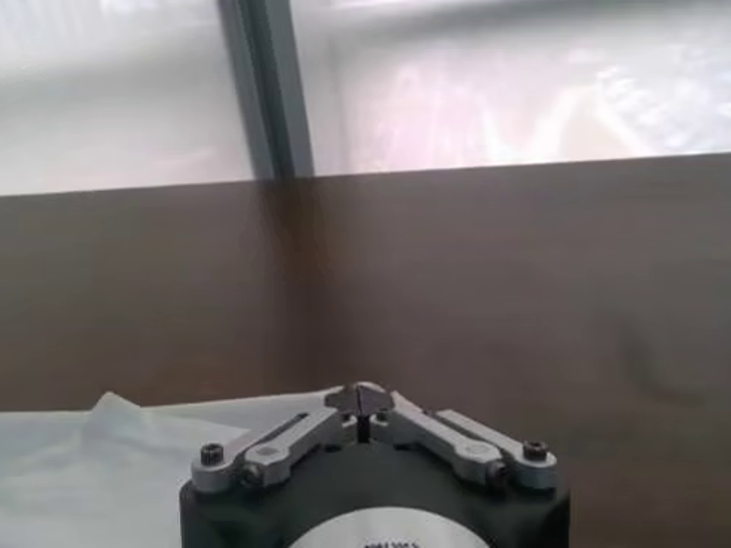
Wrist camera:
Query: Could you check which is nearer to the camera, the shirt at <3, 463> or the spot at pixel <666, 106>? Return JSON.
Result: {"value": "shirt at <3, 463>"}
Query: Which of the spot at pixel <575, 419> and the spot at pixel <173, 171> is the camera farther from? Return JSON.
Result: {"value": "spot at pixel <173, 171>"}
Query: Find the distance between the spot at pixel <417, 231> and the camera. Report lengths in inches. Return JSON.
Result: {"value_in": 18.1}
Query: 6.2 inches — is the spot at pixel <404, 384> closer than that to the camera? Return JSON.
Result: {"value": false}
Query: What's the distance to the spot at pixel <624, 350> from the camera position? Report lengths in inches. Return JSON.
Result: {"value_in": 11.5}
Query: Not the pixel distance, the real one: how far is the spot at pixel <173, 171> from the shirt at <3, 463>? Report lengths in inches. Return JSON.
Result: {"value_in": 24.5}
